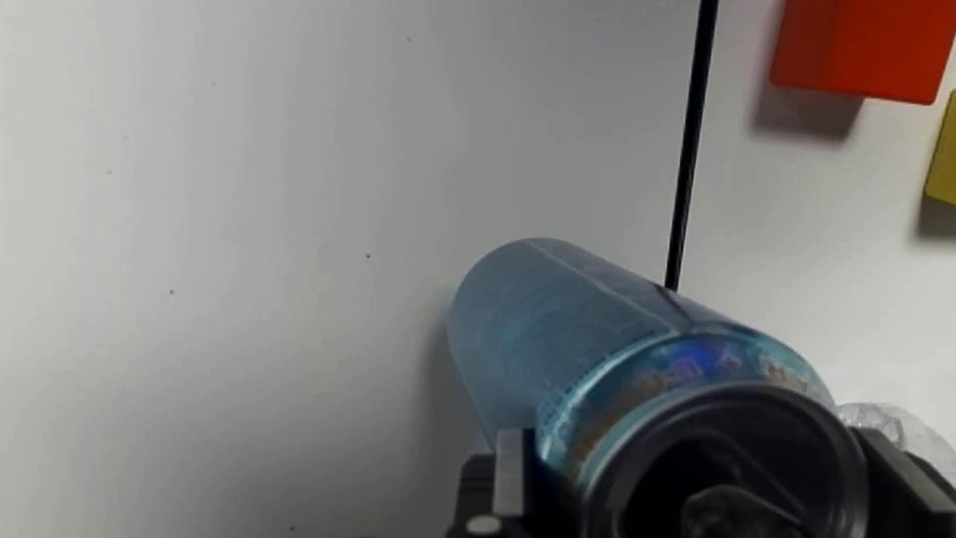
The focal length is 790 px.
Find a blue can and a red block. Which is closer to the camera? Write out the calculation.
Blue can: pixel (701, 457), depth ≈ 14.8 cm
Red block: pixel (869, 21), depth ≈ 29.6 cm
Depths: 14.8 < 29.6
Closer to the camera: blue can
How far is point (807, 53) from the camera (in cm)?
31.8
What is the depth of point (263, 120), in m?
0.32
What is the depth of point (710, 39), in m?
0.34
